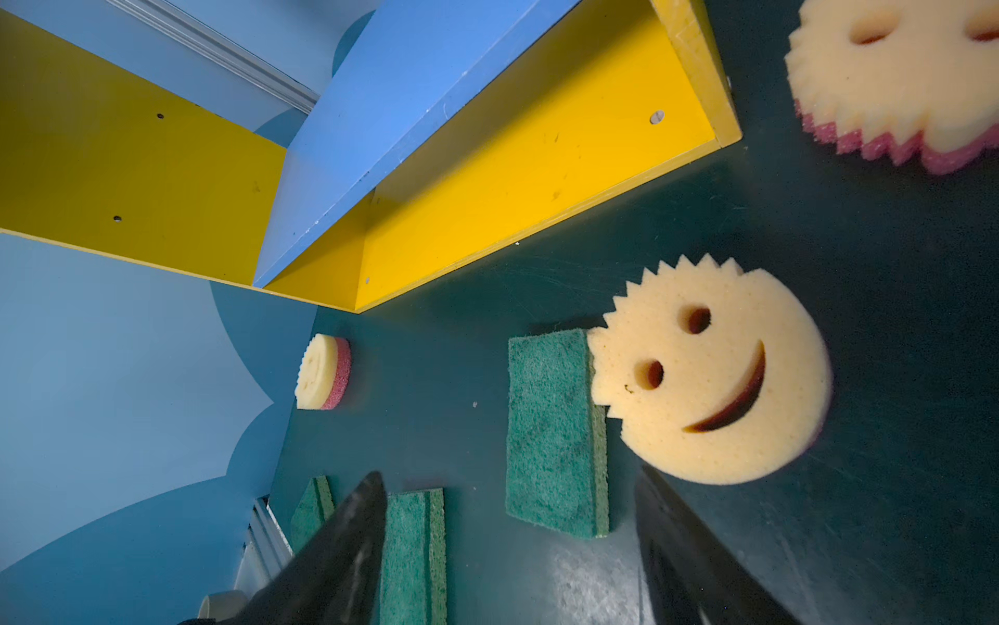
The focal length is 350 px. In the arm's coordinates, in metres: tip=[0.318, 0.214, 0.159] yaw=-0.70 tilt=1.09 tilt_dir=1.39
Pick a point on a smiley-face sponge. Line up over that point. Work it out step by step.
Smiley-face sponge: at (713, 376)
Spot straight below the gripper: (684, 465)
Error right in the picture ≈ 0.033 m
Error up in the picture ≈ 0.036 m
Picture right, in the arm's axes = (cos(yaw), sin(yaw)) = (cos(-0.70), sin(-0.70)) = (0.765, -0.644)
Picture up, in the arm's axes = (-sin(yaw), cos(yaw)) = (0.644, 0.765)
Move = error right × picture right + error up × picture up = 0.033 × (0.765, -0.644) + 0.036 × (0.644, 0.765) = (0.048, 0.006) m
New position = tip + move = (0.318, 0.214) + (0.048, 0.006) = (0.366, 0.220) m
Distance to move = √(0.048² + 0.006²) = 0.048 m
Lined up to begin with (within 0.02 m)? 0.048 ≥ 0.02, so no
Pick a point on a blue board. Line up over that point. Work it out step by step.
Blue board: at (435, 48)
Spot straight below the gripper: (684, 465)
Error right in the picture ≈ -0.051 m
Error up in the picture ≈ 0.216 m
Picture right, in the arm's axes = (cos(yaw), sin(yaw)) = (cos(-0.70), sin(-0.70)) = (0.765, -0.644)
Picture up, in the arm's axes = (-sin(yaw), cos(yaw)) = (0.644, 0.765)
Move = error right × picture right + error up × picture up = -0.051 × (0.765, -0.644) + 0.216 × (0.644, 0.765) = (0.100, 0.198) m
New position = tip + move = (0.318, 0.214) + (0.100, 0.198) = (0.418, 0.412) m
Distance to move = √(0.100² + 0.198²) = 0.222 m
Lined up to begin with (within 0.02 m)? 0.222 ≥ 0.02, so no
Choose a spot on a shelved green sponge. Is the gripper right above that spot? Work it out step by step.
Shelved green sponge: at (556, 435)
Spot straight below the gripper: (684, 465)
Error right in the picture ≈ -0.068 m
Error up in the picture ≈ 0.016 m
Picture right, in the arm's axes = (cos(yaw), sin(yaw)) = (cos(-0.70), sin(-0.70)) = (0.765, -0.644)
Picture up, in the arm's axes = (-sin(yaw), cos(yaw)) = (0.644, 0.765)
Move = error right × picture right + error up × picture up = -0.068 × (0.765, -0.644) + 0.016 × (0.644, 0.765) = (-0.042, 0.056) m
New position = tip + move = (0.318, 0.214) + (-0.042, 0.056) = (0.276, 0.270) m
Distance to move = √((-0.042)² + 0.056²) = 0.070 m
Lined up (within 0.02 m)? 0.070 ≥ 0.02, so no
